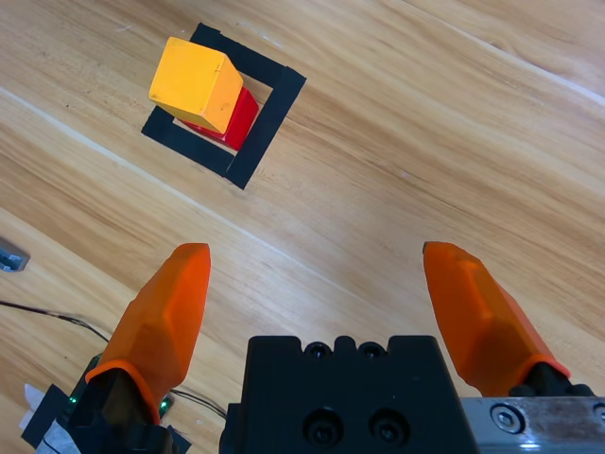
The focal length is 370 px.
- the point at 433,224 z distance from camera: 284 millimeters
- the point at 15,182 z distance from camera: 321 millimeters
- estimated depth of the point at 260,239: 298 millimeters
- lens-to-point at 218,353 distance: 302 millimeters
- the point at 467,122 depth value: 281 millimeters
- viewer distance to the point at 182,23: 305 millimeters
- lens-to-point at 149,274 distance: 308 millimeters
